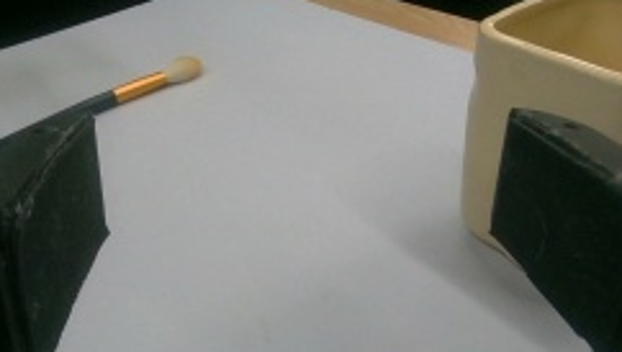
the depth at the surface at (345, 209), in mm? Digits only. 321
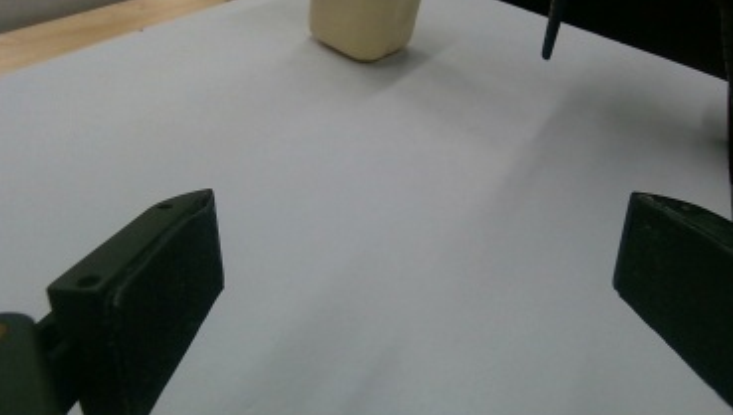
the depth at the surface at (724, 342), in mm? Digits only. 63
